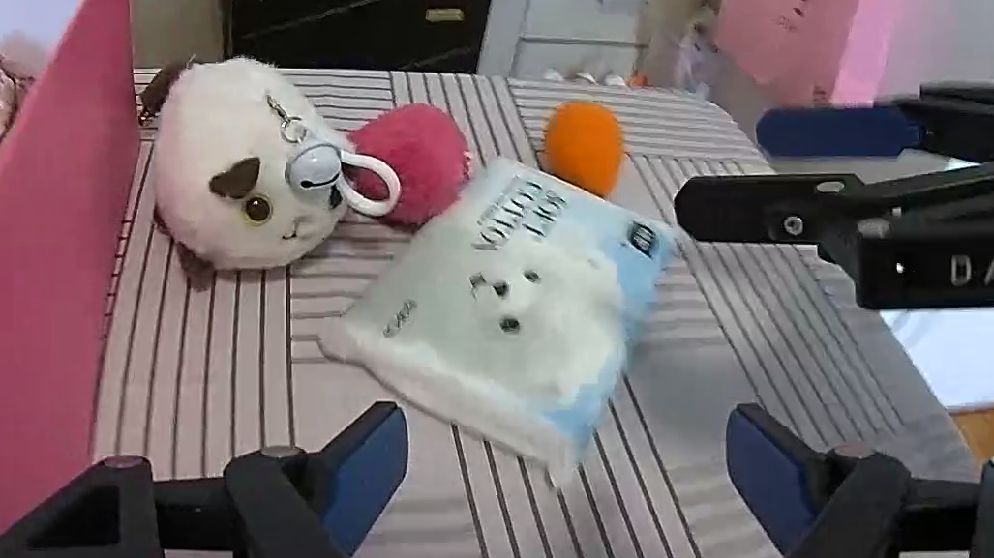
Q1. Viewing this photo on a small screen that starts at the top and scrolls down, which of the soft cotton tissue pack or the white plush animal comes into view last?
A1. the soft cotton tissue pack

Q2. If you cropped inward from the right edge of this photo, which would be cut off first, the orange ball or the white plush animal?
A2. the orange ball

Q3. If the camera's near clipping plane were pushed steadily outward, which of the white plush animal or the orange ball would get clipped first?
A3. the white plush animal

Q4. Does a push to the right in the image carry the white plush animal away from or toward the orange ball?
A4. toward

